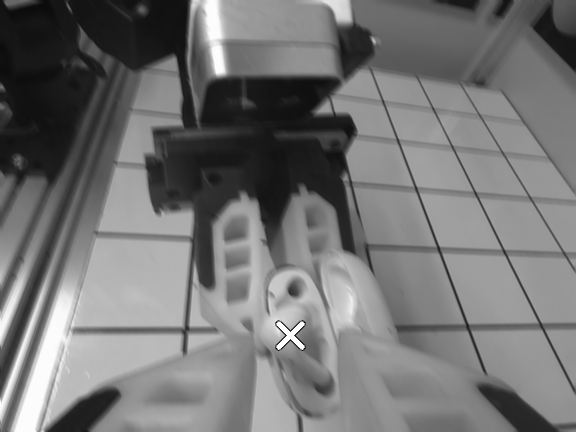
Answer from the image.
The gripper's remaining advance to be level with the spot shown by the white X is 1.3 centimetres.
